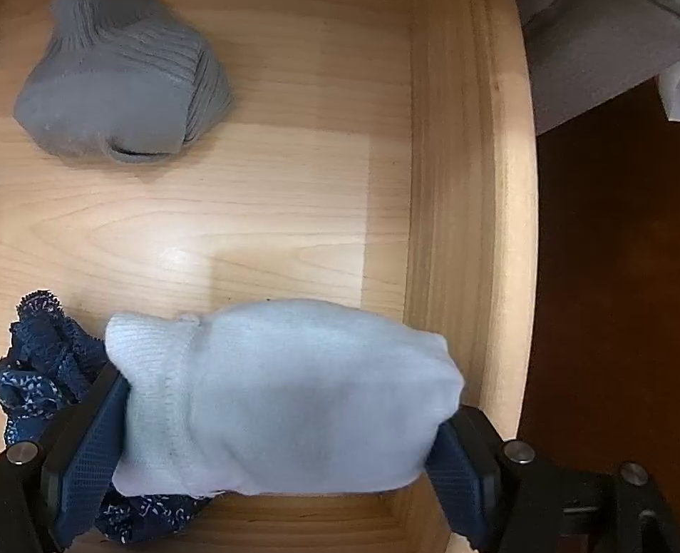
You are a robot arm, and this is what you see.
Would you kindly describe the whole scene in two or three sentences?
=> The view looks down into a light wooden drawer containing a few pieces of clothing or fabric. A grey ribbed bundle lies at the upper left, and a dark patterned cloth is at the lower left. At the bottom, a gripper with two padded fingers is holding a pale, rolled-up item with a ribbed cuff.
Say which is nearer to the lens: the point at (26,340) or the point at (279,414).
=> point at (279,414)
the depth at the wooden drawer at (457,121)? [centimeters] Number only.
=> 14.7
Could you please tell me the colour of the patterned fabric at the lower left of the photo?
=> Dark blue with white
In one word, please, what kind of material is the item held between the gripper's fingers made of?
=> Fabric
